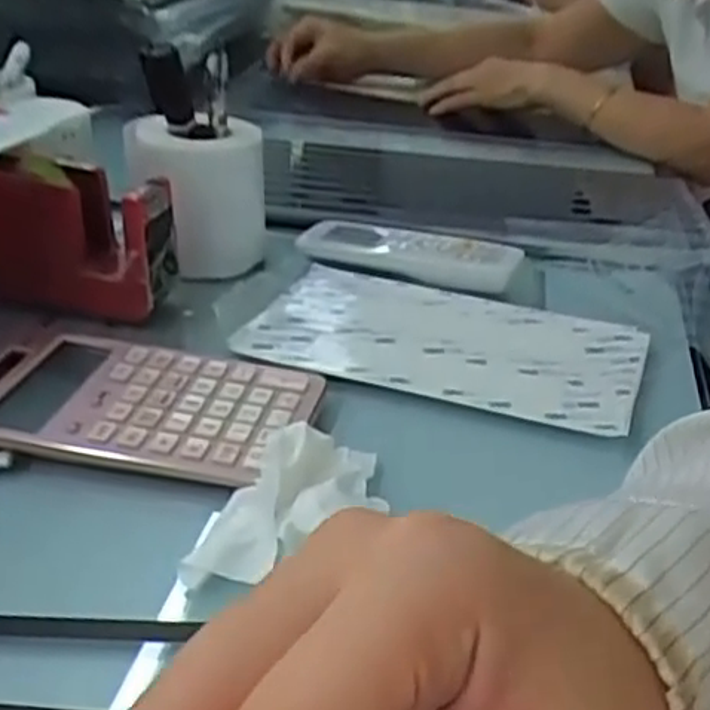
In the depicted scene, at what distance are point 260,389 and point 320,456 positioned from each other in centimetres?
10.3

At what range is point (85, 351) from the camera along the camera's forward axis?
555 millimetres

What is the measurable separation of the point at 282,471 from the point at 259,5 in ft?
3.816

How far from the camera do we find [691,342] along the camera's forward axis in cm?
62.2

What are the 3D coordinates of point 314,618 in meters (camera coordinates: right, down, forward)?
(-0.007, 0.042, 0.147)

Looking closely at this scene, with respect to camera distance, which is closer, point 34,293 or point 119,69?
point 34,293

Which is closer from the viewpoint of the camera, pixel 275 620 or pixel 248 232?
pixel 275 620

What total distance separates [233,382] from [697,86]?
0.795 meters

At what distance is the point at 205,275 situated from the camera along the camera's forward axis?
67.1cm

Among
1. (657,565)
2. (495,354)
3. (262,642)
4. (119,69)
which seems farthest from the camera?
(119,69)

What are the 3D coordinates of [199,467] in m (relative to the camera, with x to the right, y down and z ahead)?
(-0.073, 0.054, 0.454)

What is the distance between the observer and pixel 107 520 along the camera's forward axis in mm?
469

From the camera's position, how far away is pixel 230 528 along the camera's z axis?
0.404 m

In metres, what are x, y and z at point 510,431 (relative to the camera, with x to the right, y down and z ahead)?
(0.084, 0.042, 0.509)

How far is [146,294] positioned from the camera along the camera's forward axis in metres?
0.607

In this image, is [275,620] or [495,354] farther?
[495,354]

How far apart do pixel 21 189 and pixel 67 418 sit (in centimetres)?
18.2

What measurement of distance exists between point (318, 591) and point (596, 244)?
0.639 m

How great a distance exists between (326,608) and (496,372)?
1.381 feet

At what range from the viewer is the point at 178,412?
0.488 metres

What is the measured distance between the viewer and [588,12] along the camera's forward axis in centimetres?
116.7

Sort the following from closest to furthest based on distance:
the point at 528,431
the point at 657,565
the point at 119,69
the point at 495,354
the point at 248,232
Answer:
the point at 657,565 < the point at 528,431 < the point at 495,354 < the point at 248,232 < the point at 119,69

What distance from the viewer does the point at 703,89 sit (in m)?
1.101
